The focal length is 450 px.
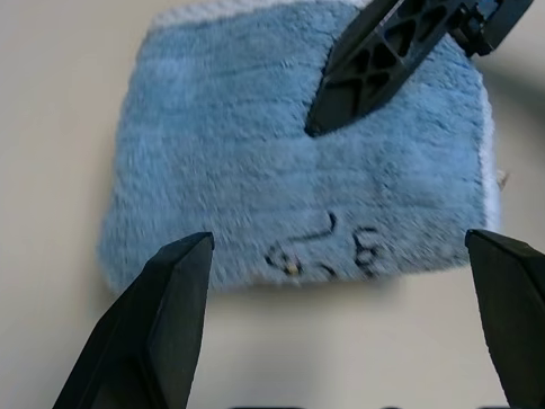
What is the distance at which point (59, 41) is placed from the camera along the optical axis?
304 mm

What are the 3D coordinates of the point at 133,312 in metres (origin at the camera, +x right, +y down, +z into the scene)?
(-0.026, 0.020, 0.085)

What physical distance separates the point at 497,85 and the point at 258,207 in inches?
10.51

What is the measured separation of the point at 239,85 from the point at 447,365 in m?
0.172

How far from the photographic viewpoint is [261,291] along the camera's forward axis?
23.1cm

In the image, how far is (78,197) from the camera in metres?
0.246

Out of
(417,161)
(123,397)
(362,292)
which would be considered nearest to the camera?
(123,397)

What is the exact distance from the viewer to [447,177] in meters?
0.171

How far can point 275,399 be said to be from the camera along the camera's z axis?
0.665ft

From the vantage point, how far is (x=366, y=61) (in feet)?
0.545

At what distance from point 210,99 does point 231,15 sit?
0.037m

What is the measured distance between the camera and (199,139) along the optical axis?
0.610 ft

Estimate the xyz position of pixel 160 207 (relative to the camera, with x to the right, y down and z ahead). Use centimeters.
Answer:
(-4.5, 0.2, 18.4)

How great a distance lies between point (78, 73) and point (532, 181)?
0.307 metres

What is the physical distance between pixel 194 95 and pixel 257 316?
109mm

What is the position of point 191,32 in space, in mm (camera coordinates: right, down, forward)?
(-34, -73, 197)

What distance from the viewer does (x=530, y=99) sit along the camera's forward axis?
34.1cm

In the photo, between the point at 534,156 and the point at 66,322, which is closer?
the point at 66,322

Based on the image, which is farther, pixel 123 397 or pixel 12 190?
pixel 12 190

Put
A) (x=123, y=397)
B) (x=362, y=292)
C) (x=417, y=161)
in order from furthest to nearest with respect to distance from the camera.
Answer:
(x=362, y=292) > (x=417, y=161) > (x=123, y=397)

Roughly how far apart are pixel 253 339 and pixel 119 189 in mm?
94

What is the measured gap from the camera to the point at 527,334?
0.083 meters

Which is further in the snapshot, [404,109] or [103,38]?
[103,38]
